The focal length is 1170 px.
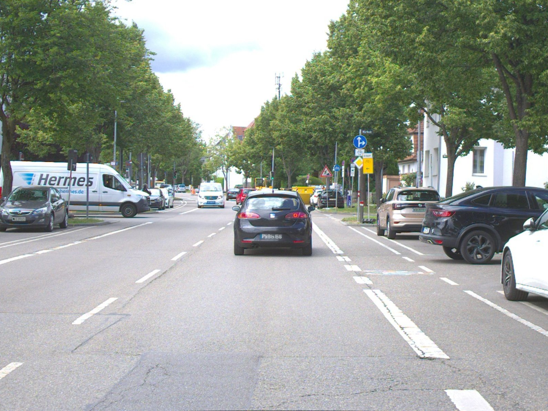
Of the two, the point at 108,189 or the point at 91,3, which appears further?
the point at 108,189

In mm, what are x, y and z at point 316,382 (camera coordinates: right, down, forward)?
(330, 1362, 9089)

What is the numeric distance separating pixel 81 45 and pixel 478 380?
3599 cm

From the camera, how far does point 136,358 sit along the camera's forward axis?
10400 mm

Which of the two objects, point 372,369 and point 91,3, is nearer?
point 372,369

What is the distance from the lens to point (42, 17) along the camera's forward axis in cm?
4192

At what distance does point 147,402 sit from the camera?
8.22 meters

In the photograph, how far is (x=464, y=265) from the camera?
23.0 m

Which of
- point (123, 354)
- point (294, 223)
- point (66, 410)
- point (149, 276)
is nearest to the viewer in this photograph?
point (66, 410)

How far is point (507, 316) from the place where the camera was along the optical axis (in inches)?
546

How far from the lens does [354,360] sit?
10.3 meters

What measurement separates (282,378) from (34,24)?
114 ft

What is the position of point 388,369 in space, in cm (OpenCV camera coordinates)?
(96, 136, 984)

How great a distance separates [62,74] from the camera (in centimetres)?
4319

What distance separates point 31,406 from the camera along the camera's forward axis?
806cm

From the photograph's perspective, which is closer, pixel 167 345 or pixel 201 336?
pixel 167 345

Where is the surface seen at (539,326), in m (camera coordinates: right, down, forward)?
(2.90, 1.32, 12.82)

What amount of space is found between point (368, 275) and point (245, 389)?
1122 cm

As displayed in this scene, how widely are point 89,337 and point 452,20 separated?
2023 cm

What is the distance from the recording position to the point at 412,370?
9.87 metres

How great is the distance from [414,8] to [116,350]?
64.5ft

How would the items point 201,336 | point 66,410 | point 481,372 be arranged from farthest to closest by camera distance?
point 201,336, point 481,372, point 66,410

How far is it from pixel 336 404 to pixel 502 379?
5.61 feet
